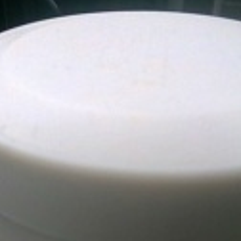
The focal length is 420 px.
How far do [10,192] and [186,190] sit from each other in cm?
2.1

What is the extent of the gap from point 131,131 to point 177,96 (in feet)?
0.034

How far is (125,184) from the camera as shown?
45mm

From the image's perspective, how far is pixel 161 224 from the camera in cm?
4.7

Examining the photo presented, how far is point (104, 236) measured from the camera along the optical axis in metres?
0.048

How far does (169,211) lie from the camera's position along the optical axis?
0.046m

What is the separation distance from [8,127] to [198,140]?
0.073 ft

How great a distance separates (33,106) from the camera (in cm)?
5.3

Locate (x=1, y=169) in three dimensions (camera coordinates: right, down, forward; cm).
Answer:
(-1.4, 0.6, 4.8)

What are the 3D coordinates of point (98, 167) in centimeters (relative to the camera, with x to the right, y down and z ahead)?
(-0.2, 0.5, 4.5)

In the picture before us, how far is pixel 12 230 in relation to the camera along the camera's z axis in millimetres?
53

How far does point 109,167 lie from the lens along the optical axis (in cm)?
4.5

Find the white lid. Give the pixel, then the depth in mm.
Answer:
(148, 157), 46 mm

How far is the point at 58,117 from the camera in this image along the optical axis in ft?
0.168
